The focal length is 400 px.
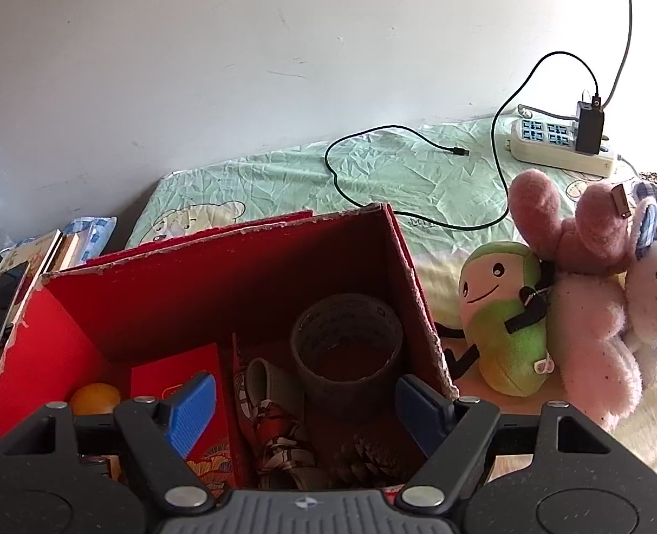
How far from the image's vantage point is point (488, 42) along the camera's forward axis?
53.5 centimetres

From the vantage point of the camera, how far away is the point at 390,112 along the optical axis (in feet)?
2.029

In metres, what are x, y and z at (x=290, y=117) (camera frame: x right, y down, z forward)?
(-0.060, -0.240, 0.613)

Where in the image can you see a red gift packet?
(188, 369)

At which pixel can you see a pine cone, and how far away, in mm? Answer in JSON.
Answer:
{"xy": [366, 461], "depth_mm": 217}

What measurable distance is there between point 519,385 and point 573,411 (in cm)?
18.7

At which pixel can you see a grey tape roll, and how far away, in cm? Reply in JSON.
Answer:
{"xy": [345, 347], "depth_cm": 33.6}

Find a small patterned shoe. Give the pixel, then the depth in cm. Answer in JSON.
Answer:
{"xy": [274, 417], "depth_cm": 25.0}

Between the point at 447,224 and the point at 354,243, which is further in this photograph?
the point at 447,224

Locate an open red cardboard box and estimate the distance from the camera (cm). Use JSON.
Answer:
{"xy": [220, 277], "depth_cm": 29.4}

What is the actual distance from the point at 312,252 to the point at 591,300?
0.671ft

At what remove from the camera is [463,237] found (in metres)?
0.419

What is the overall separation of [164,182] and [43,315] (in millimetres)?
415

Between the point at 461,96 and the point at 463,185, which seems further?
the point at 461,96

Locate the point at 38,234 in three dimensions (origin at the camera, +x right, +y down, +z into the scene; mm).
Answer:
(-610, -75, 690)

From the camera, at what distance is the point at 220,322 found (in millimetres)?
327

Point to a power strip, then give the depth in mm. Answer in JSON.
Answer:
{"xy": [561, 147], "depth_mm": 480}

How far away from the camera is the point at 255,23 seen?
50.5cm

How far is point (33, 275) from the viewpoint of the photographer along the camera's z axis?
1.538 ft

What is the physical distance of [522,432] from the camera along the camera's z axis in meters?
0.082

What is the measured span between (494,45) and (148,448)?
683 millimetres

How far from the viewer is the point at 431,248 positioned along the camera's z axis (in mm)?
415

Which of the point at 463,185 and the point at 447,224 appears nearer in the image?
the point at 447,224
